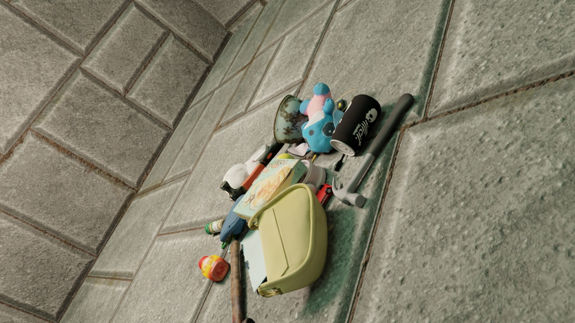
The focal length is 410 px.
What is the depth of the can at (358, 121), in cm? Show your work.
Edge pixels: (371, 96), (339, 152)
True size ≈ 16.3 cm
Size in pixels = √((371 − 339)² + (152 − 96)²) = 64 px
Distance from the camera = focal length × true size ÷ size in pixels = 410 × 16.3 ÷ 64 = 104.4 cm
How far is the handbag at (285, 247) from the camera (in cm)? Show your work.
Edge pixels: (288, 187), (288, 292)
True size ≈ 23.9 cm
Size in pixels = 292 − 187 = 105 px
Distance from the camera = focal length × true size ÷ size in pixels = 410 × 23.9 ÷ 105 = 93.3 cm
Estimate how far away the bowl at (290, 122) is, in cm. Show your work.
Edge pixels: (293, 95), (283, 143)
True size ≈ 15.6 cm
Size in pixels = √((293 − 283)² + (143 − 95)²) = 49 px
Distance from the camera = focal length × true size ÷ size in pixels = 410 × 15.6 ÷ 49 = 130.5 cm
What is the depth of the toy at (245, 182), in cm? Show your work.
Edge pixels: (227, 192), (264, 163)
True size ≈ 16.3 cm
Size in pixels = √((264 − 227)² + (192 − 163)²) = 47 px
Distance from the camera = focal length × true size ÷ size in pixels = 410 × 16.3 ÷ 47 = 142.2 cm
